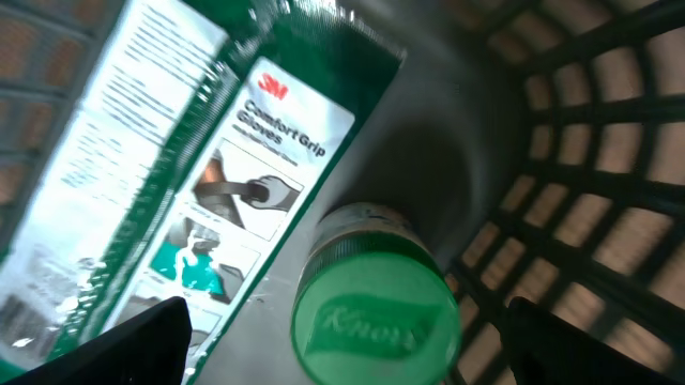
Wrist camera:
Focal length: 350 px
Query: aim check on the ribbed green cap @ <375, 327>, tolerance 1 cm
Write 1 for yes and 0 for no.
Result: 0
